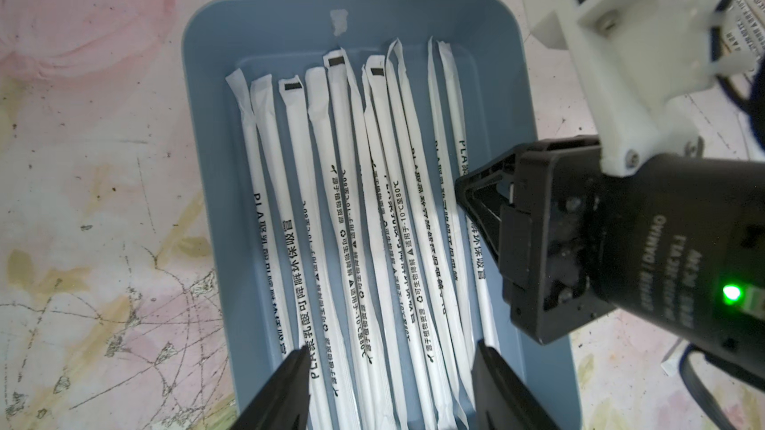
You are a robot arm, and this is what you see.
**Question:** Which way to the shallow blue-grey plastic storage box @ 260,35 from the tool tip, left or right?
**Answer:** left

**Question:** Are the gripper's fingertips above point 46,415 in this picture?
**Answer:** yes

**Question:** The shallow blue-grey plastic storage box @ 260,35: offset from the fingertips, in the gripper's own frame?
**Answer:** left by 3.0in, up by 3.5in and forward by 5.0in

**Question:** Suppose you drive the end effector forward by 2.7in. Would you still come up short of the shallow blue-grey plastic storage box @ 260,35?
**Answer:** yes

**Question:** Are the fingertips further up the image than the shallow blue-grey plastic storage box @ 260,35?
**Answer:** no

